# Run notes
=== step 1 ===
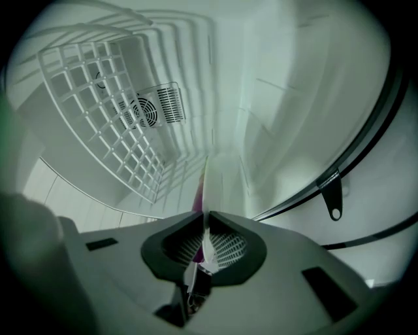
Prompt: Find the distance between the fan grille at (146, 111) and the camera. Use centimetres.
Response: 20.5cm.

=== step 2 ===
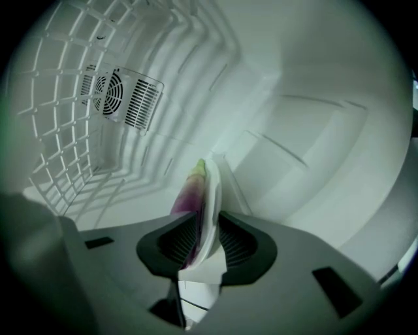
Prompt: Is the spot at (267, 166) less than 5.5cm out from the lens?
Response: No.

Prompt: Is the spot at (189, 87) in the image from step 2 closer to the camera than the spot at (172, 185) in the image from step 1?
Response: Yes.

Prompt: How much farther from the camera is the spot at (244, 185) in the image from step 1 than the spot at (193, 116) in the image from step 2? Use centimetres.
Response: 5.9cm.

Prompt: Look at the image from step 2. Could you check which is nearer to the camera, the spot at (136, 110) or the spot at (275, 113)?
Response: The spot at (275, 113).

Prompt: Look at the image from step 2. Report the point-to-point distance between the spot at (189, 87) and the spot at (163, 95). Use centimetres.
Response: 4.8cm.

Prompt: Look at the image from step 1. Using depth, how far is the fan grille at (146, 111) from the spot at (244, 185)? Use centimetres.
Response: 30.5cm.

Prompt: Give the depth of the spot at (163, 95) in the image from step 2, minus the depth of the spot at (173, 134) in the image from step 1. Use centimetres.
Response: -13.4cm.

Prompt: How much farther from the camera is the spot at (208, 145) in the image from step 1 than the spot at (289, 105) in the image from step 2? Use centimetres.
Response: 22.3cm.

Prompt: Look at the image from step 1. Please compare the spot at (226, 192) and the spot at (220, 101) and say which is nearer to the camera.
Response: The spot at (220, 101).

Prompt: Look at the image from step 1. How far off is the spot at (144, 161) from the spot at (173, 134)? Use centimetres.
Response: 15.4cm.

